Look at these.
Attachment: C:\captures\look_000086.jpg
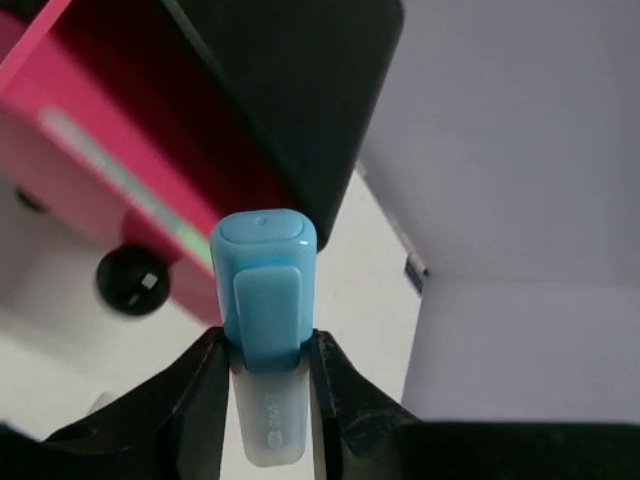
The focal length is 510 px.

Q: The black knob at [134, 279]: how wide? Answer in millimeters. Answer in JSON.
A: {"value_mm": 30}
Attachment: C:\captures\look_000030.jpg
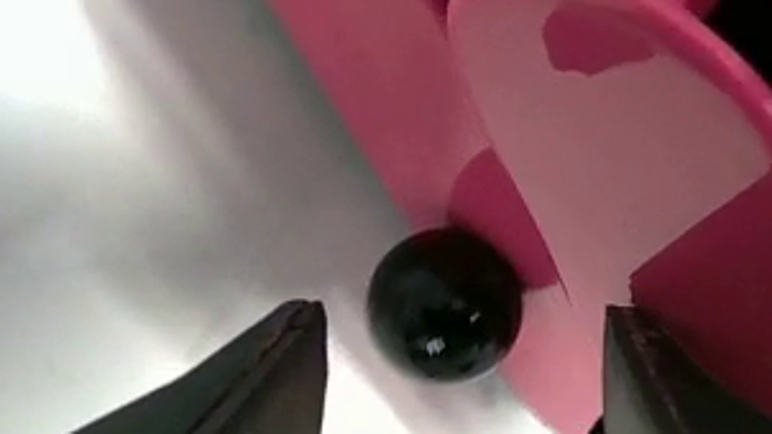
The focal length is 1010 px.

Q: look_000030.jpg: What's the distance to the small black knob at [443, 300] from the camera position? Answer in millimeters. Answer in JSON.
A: {"value_mm": 185}
